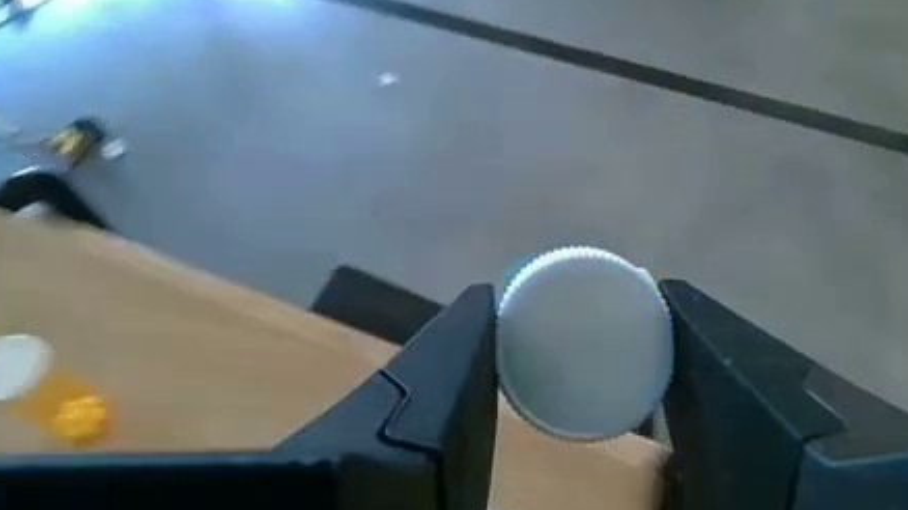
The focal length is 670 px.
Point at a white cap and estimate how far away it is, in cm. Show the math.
Location: (583, 351)
Edge pixels: (585, 247), (585, 440)
Size in pixels = 440 - 247 = 193 px
Actual size ~ 2.7 cm
Depth = focal length * actual size / size in pixels = 670 * 2.7 / 193 = 9.4 cm
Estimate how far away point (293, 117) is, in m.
1.725
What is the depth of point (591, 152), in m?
1.691
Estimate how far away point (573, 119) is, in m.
1.757
